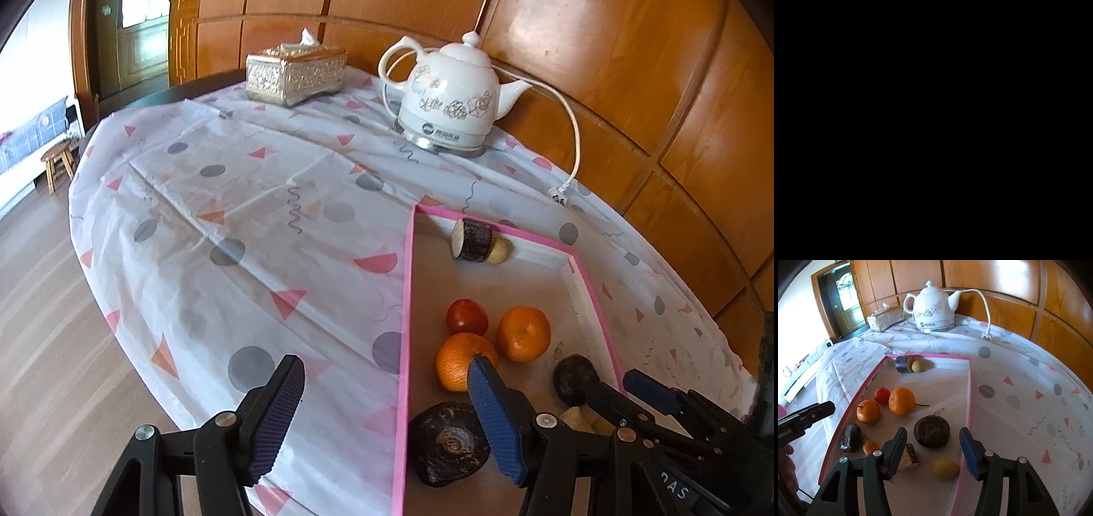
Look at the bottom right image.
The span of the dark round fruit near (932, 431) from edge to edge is 4 centimeters.
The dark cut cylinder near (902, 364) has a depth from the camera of 22 centimeters.
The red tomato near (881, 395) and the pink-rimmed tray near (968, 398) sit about 13 centimeters from each other.
